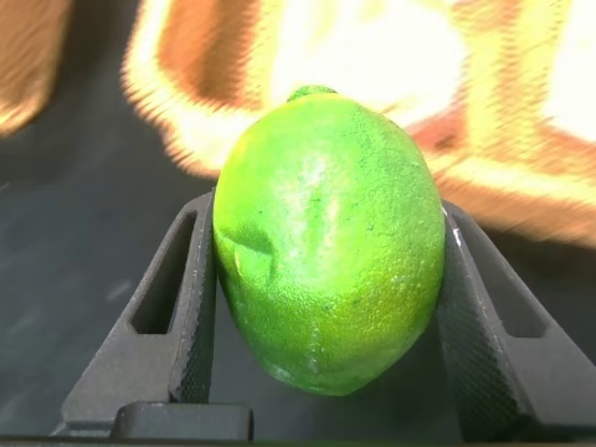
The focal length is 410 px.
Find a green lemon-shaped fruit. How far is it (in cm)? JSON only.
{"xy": [328, 215], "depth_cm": 8.5}
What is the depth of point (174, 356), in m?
0.075
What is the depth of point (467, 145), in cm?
22.9
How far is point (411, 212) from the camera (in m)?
0.090
